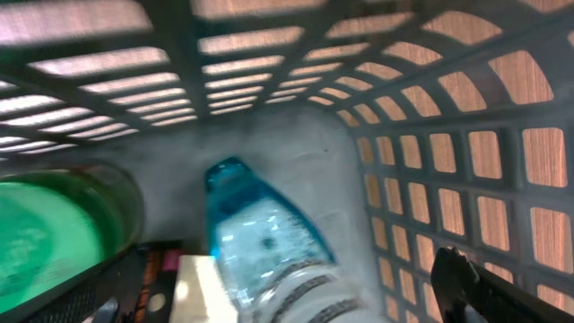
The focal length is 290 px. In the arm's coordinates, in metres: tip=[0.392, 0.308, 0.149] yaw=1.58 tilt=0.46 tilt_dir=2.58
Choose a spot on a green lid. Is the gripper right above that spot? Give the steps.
Green lid: pixel (50, 245)
Going straight down, the gripper lands at: (241, 194)
Gap right in the image ≈ -0.087 m
Gap up in the image ≈ -0.004 m
Image right, in the arm's axes = (cos(yaw), sin(yaw)) = (cos(1.58), sin(1.58)) = (-0.009, 1.000)
Image up, in the arm's axes = (-sin(yaw), cos(yaw)) = (-1.000, -0.009)
Move = gap right · image right + gap up · image up = -0.087 · (-0.009, 1.000) + (-0.004) · (-1.000, -0.009) = (0.005, -0.087) m
Goal = tip + move = (0.392, 0.308) + (0.005, -0.087) = (0.397, 0.221) m
Distance to move = √(0.005² + (-0.087)²) = 0.087 m
Lined up (within 0.02 m)? 0.087 ≥ 0.02, so no
